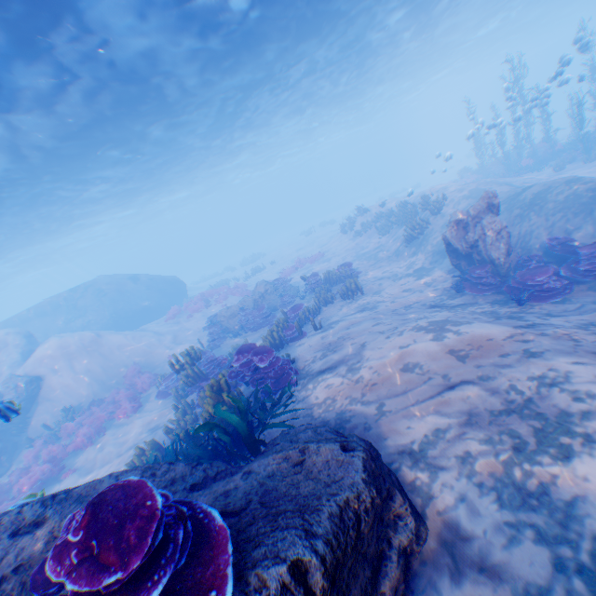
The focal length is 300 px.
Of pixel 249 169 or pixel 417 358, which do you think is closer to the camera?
pixel 417 358

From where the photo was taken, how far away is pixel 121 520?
7.22 ft

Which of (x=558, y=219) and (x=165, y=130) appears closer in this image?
(x=558, y=219)

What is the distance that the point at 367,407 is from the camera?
5.26 metres

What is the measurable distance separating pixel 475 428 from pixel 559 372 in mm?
1567

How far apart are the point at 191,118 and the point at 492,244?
63.9 feet

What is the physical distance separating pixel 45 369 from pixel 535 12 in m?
57.3

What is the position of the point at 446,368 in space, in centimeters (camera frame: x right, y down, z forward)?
(260, 123, 522)

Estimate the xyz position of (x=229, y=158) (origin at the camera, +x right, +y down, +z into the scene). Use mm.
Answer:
(-8082, -16439, 35188)

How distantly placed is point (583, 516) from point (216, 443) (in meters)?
5.60

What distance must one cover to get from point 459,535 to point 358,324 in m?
6.84

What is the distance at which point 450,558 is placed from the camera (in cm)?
297

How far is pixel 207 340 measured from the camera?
60.4 feet

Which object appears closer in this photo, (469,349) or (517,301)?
(469,349)

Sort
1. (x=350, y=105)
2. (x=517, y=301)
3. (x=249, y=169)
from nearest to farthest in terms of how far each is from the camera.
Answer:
(x=517, y=301)
(x=350, y=105)
(x=249, y=169)

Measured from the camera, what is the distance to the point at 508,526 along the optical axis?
2.98 metres

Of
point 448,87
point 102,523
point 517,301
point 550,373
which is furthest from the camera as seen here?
point 448,87

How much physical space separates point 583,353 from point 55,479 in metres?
15.8

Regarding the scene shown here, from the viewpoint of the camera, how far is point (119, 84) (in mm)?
12883

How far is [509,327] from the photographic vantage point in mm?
6012

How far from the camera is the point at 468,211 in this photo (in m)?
9.83

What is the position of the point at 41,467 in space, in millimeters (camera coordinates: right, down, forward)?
(-9450, 6260, 10977)

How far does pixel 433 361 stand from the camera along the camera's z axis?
5.52 metres
